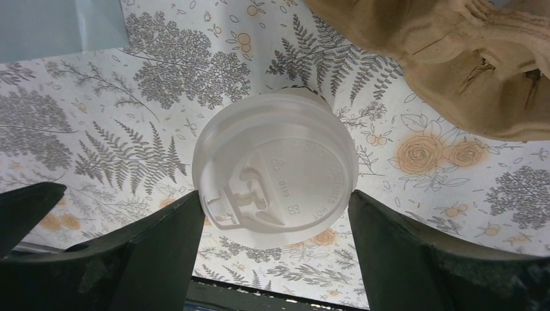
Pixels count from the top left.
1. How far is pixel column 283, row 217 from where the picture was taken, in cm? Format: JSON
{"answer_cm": 14.7}
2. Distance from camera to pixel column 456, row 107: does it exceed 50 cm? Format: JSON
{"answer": false}
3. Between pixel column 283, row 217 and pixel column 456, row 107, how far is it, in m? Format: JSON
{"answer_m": 0.176}
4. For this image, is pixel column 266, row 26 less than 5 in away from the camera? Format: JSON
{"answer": false}
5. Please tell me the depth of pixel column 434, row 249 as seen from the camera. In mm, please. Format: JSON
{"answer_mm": 69}
